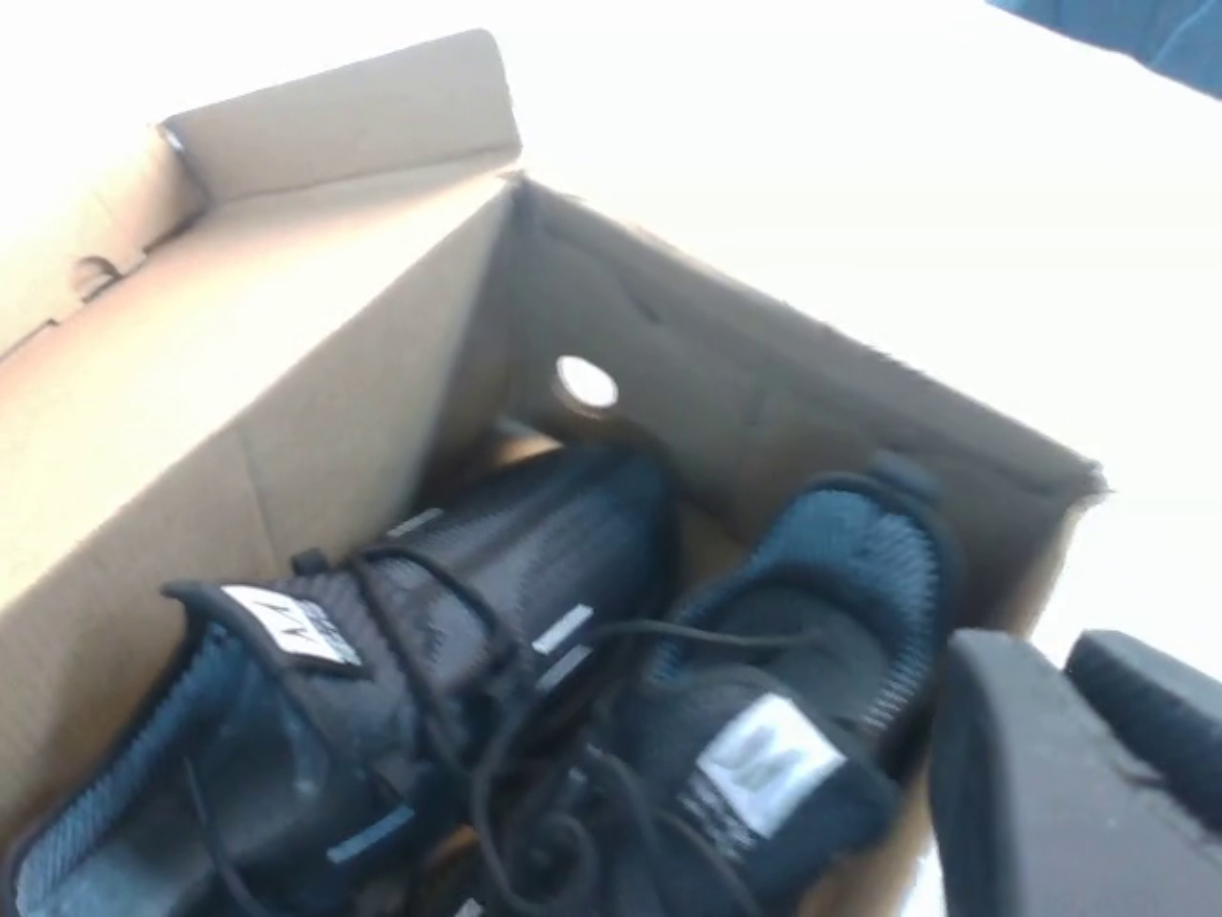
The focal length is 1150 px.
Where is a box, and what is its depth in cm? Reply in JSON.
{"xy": [308, 300], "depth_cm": 37.1}
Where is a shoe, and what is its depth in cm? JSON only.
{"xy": [319, 717], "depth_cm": 29.2}
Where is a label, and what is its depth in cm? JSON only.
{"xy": [766, 763], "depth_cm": 29.3}
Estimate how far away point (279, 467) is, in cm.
34.9
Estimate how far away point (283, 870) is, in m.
0.313
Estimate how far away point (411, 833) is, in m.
0.329
